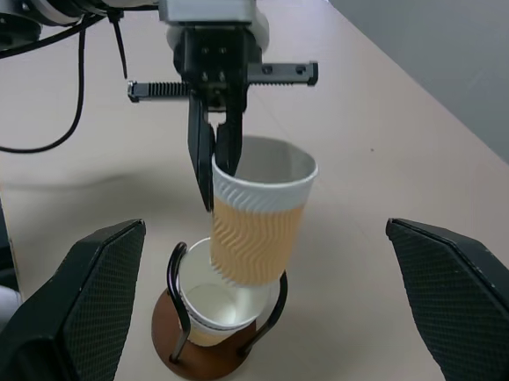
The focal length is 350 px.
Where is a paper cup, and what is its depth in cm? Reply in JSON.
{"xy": [259, 202], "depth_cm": 18.8}
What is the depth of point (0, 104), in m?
0.47
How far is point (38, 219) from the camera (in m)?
0.39
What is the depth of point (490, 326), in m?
0.06
